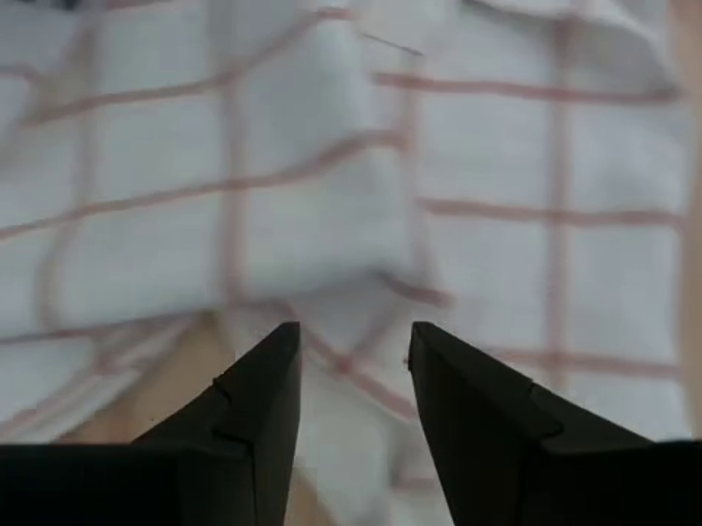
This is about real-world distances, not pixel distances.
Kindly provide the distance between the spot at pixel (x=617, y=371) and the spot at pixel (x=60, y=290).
22.7cm
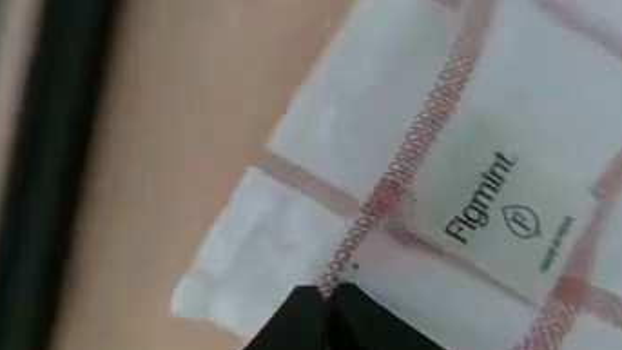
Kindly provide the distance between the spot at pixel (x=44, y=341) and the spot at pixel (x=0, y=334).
1.4cm
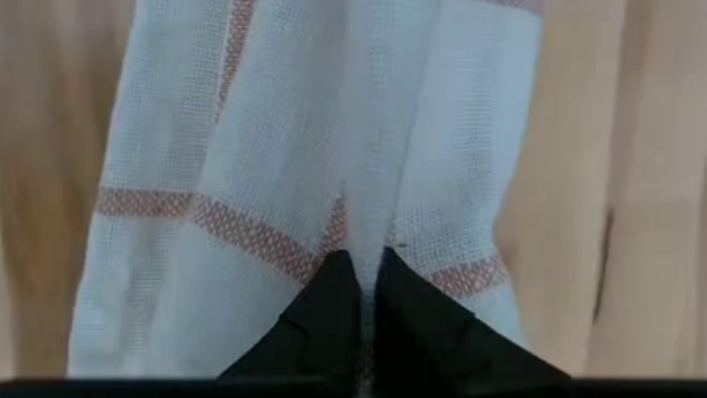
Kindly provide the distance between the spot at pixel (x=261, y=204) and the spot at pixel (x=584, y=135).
11.2cm
